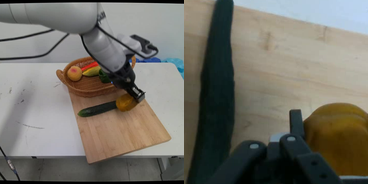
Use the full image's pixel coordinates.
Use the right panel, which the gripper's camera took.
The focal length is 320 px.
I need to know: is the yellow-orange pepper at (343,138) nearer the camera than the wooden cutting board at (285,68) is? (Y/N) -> Y
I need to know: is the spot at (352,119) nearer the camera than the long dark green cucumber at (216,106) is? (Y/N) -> Y
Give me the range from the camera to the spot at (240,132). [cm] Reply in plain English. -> The depth of the spot at (240,132) is 33.7 cm.
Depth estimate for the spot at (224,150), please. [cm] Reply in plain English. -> In this image, the depth of the spot at (224,150) is roughly 31.7 cm.
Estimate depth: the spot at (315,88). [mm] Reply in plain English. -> In camera coordinates, the spot at (315,88) has a depth of 357 mm.
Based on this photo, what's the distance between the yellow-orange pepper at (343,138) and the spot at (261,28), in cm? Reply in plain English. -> Taking depth into account, the yellow-orange pepper at (343,138) and the spot at (261,28) are 22.3 cm apart.
